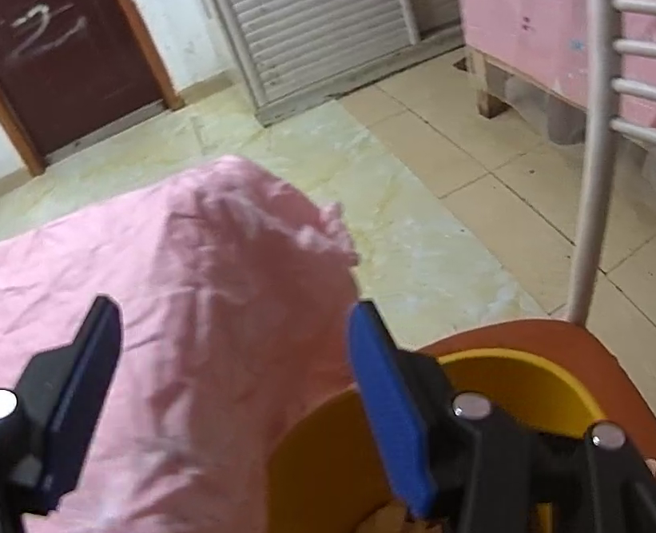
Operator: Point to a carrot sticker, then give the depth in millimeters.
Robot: Can't see any carrot sticker.
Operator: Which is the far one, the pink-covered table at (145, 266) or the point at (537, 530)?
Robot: The point at (537, 530).
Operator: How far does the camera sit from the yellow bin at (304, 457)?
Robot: 315 millimetres.
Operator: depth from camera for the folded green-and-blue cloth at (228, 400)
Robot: Not in frame.
